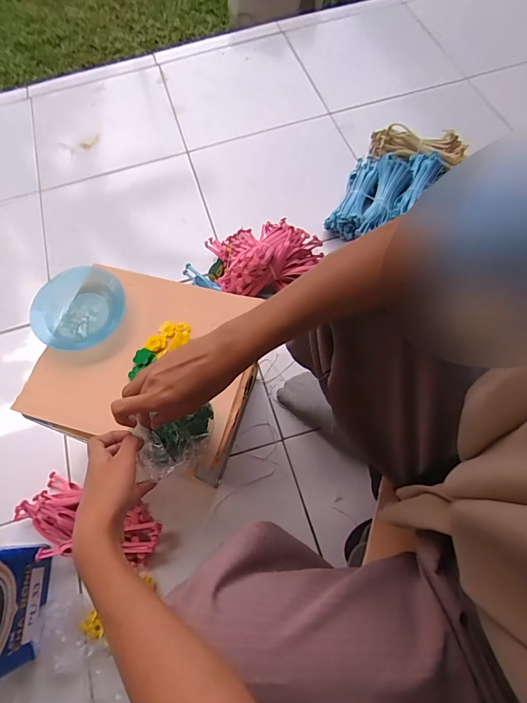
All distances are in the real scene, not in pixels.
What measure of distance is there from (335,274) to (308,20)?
3.891 ft

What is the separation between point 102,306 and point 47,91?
3.110 ft

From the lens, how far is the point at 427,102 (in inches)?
41.86

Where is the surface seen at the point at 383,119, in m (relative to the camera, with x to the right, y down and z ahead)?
(0.321, -0.625, 1.089)

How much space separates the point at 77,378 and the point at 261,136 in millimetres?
833

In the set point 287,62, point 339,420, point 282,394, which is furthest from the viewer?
point 287,62

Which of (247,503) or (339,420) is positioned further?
(247,503)

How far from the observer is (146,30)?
5.284 feet

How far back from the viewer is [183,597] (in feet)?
0.915

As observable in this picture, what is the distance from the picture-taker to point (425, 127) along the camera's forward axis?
1129mm

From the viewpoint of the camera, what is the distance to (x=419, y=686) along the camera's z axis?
0.985ft

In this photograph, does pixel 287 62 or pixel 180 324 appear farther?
pixel 287 62

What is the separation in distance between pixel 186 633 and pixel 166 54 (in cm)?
136.2

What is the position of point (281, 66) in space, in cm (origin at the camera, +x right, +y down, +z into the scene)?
(4.8, -84.8, 119.0)

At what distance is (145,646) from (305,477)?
47.3 cm

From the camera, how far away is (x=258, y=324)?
0.349m

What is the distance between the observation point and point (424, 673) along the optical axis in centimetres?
30.5

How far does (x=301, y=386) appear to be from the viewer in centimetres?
71.3

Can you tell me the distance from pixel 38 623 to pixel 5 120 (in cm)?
129.5

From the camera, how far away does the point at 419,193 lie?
2.812 feet

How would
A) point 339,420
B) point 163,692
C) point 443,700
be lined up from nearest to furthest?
point 163,692 → point 443,700 → point 339,420

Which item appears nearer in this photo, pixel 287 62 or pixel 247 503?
pixel 247 503

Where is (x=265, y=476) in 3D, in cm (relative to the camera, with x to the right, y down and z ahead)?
(0.1, 22.4, 66.9)
